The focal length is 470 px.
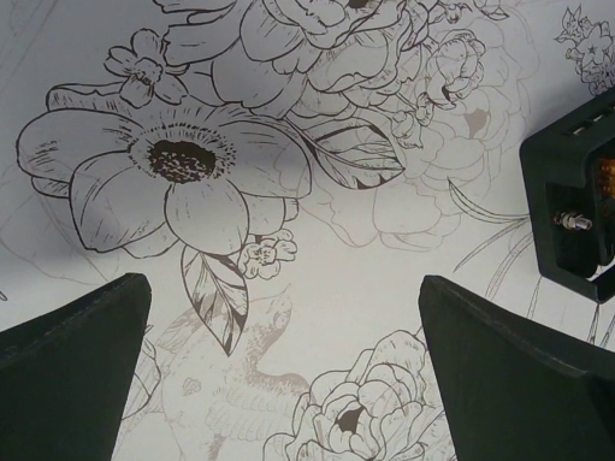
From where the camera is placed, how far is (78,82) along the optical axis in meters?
0.14

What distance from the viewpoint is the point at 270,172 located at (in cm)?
17.7

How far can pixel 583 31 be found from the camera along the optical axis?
0.22m

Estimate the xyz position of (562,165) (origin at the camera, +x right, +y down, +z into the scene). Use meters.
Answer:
(0.112, -0.029, 0.210)

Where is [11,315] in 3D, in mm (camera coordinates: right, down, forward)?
(-100, 29, 154)

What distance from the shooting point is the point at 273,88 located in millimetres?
167

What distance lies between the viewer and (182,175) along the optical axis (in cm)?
16.3

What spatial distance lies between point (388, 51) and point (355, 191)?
5.6 cm

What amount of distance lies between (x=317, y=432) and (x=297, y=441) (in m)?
0.01

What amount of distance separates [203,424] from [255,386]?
1.06 inches

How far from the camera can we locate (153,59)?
0.484ft

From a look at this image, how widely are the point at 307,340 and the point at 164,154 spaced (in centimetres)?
10.2

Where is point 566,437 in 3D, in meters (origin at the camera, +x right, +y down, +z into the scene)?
(0.038, 0.031, 0.071)

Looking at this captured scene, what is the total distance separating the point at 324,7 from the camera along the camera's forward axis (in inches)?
6.51

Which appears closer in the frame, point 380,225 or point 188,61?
point 188,61

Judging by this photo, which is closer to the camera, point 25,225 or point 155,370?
point 25,225

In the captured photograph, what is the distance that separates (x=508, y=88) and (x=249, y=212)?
0.13m

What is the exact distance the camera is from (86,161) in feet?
0.49

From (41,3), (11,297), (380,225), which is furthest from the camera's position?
(380,225)

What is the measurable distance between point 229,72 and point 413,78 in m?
0.08

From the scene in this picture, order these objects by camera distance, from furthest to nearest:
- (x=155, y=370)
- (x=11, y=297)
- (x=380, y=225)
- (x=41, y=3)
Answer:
(x=380, y=225)
(x=155, y=370)
(x=11, y=297)
(x=41, y=3)

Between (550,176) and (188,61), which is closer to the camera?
(188,61)

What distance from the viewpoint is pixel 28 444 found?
0.08 metres
